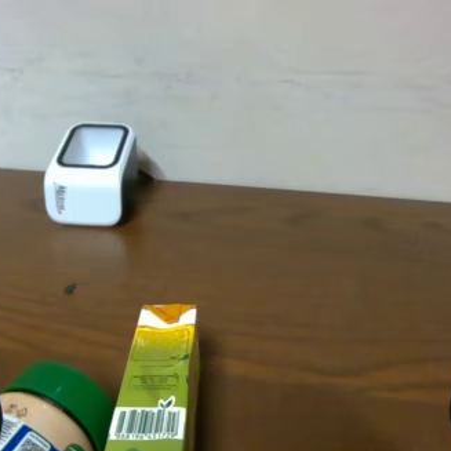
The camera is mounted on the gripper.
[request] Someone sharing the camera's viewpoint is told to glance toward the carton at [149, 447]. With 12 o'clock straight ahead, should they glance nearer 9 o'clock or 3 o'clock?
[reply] 9 o'clock
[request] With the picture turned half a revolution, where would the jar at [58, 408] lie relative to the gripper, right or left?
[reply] right
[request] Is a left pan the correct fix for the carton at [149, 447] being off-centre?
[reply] yes
